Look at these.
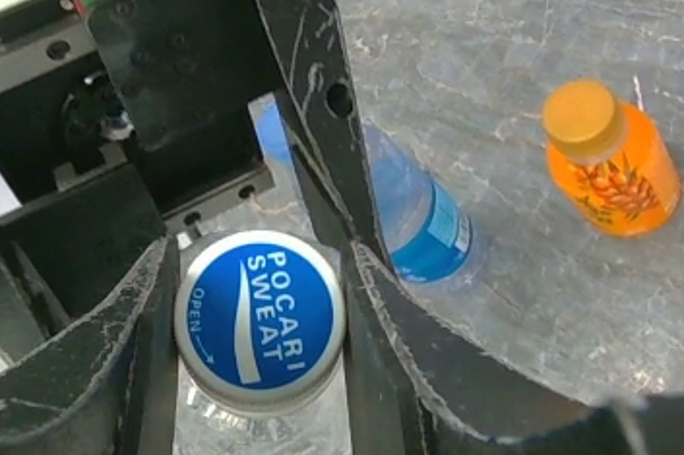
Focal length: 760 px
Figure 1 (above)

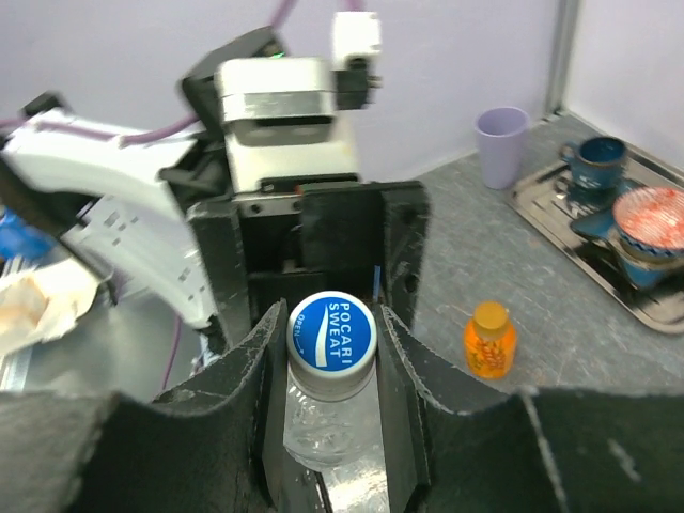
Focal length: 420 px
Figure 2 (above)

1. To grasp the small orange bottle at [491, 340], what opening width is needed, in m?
That'd be about 0.062 m.
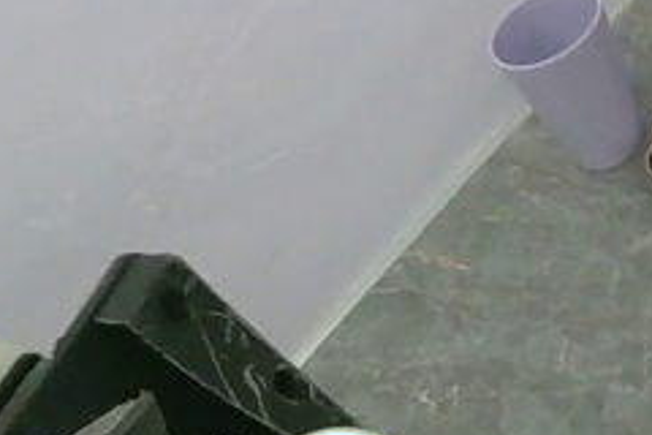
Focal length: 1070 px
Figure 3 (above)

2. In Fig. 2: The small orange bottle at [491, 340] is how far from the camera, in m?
0.494 m, roughly.
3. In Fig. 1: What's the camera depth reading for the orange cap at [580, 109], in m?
Around 0.403 m.
